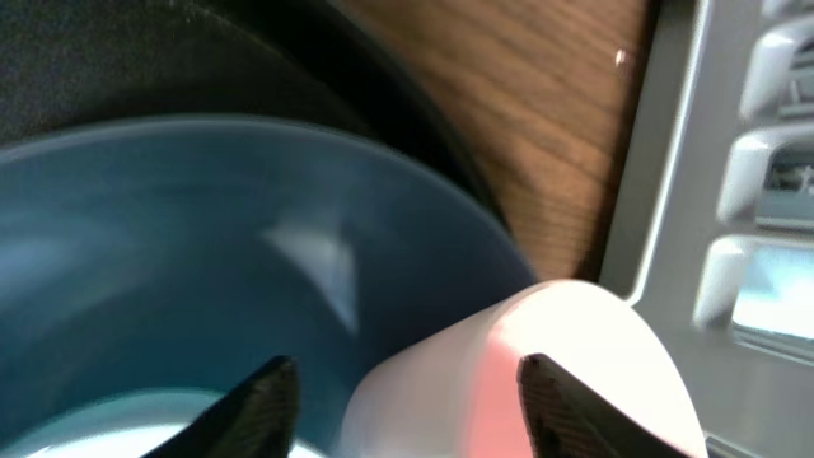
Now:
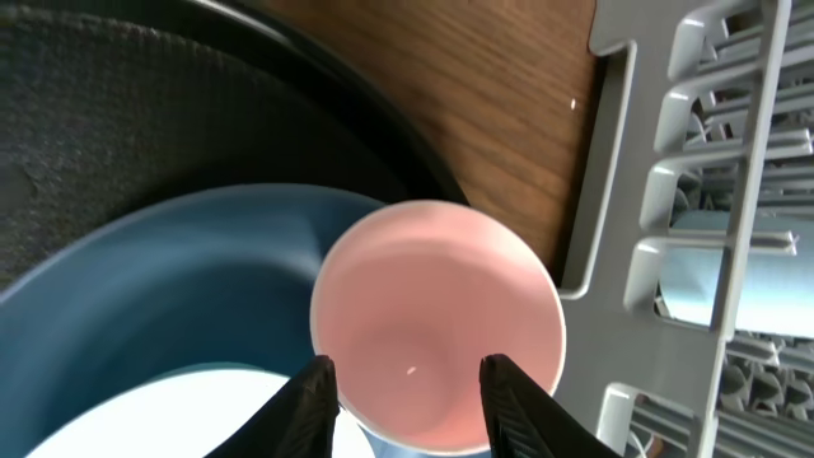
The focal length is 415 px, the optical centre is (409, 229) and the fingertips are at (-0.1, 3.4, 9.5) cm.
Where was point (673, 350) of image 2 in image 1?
[773, 390]
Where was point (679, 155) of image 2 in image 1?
[776, 124]
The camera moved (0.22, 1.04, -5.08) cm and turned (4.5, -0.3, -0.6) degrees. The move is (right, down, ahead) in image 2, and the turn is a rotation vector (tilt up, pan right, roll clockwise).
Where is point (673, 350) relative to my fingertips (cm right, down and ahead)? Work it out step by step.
In image 1: (773, 390)
Lens distortion: small
Corrected for the turn = (773, 390) rotated by (-4.5, 0.3, 0.6) degrees = (788, 434)
Parallax in x = 788 − 673 = 115 px
Pixels from centre = 788 − 409 = 379 px
Depth = (focal length × move right − pixels from centre × move ahead) ÷ parallax = (415 × 0.22 − 379 × (-5.08)) ÷ 115 = (91.3 − (-1925.32)) ÷ 115 = 2016.62 ÷ 115 = 17.5 cm
Right of the camera = (x − centre x) × depth ÷ focal length = (673 − 409) × 17.5 ÷ 415 = 11.1 cm
Down from the camera = (y − centre y) × depth ÷ focal length = (350 − 229) × 17.5 ÷ 415 = 5.1 cm
Offset = (right, down, depth) − fingertips = (11.1, 5.1, 17.5) − (-0.1, 3.4, 9.5) = (11.2, 1.7, 8.0) cm
Between the fingers? no
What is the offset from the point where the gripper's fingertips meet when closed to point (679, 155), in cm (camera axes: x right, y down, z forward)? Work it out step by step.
In image 1: (776, 124)
Lens distortion: small
Corrected for the turn = (776, 124) rotated by (-4.5, 0.3, 0.6) degrees = (775, 161)
Parallax in x = 775 − 679 = 96 px
Pixels from centre = 775 − 409 = 366 px
Depth = (focal length × move right − pixels from centre × move ahead) ÷ parallax = (415 × 0.22 − 366 × (-5.08)) ÷ 96 = (91.3 − (-1859.28)) ÷ 96 = 1950.58 ÷ 96 = 20.3 cm
Right of the camera ≈ 13.4 cm
Down from the camera ≈ -3.6 cm
Offset = (right, down, depth) − fingertips = (13.4, -3.6, 20.3) − (-0.1, 3.4, 9.5) = (13.5, -7.0, 10.8) cm
Between the fingers? no
